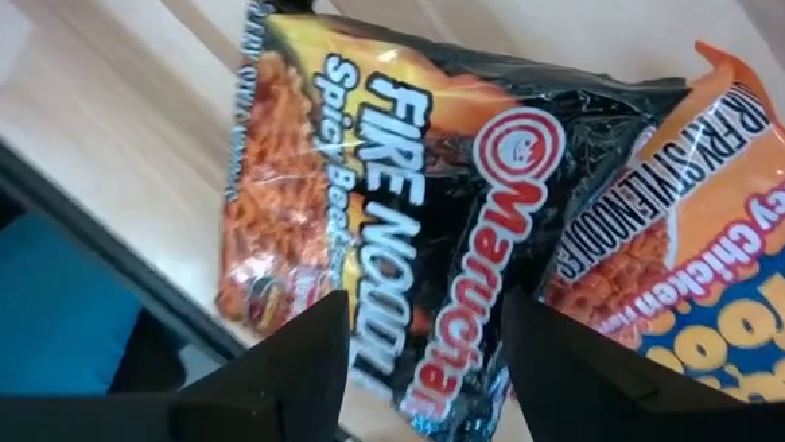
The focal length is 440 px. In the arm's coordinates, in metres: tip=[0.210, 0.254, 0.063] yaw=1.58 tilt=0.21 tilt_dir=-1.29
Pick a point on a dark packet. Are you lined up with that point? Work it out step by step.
Dark packet: at (396, 193)
Spot straight below the gripper: (437, 288)
Offset right in the image ≈ -0.012 m
Offset up in the image ≈ 0.024 m
Image right, in the arm's axes = (cos(yaw), sin(yaw)) = (cos(1.58), sin(1.58)) = (-0.009, 1.000)
Image up, in the arm's axes = (-sin(yaw), cos(yaw)) = (-1.000, -0.009)
Move = offset right × image right + offset up × image up = -0.012 × (-0.009, 1.000) + 0.024 × (-1.000, -0.009) = (-0.024, -0.012) m
Goal = tip + move = (0.210, 0.254) + (-0.024, -0.012) = (0.186, 0.242) m
Distance to move = √((-0.024)² + (-0.012)²) = 0.027 m
Lined up (within 0.02 m)? 0.027 ≥ 0.02, so no
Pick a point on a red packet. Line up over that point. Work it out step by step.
Red packet: at (706, 260)
Spot straight below the gripper: (437, 288)
Offset right in the image ≈ 0.074 m
Offset up in the image ≈ 0.004 m
Image right, in the arm's axes = (cos(yaw), sin(yaw)) = (cos(1.58), sin(1.58)) = (-0.009, 1.000)
Image up, in the arm's axes = (-sin(yaw), cos(yaw)) = (-1.000, -0.009)
Move = offset right × image right + offset up × image up = 0.074 × (-0.009, 1.000) + 0.004 × (-1.000, -0.009) = (-0.005, 0.074) m
Goal = tip + move = (0.210, 0.254) + (-0.005, 0.074) = (0.205, 0.328) m
Distance to move = √((-0.005)² + 0.074²) = 0.074 m
Lined up already (within 0.02 m)? 0.074 ≥ 0.02, so no
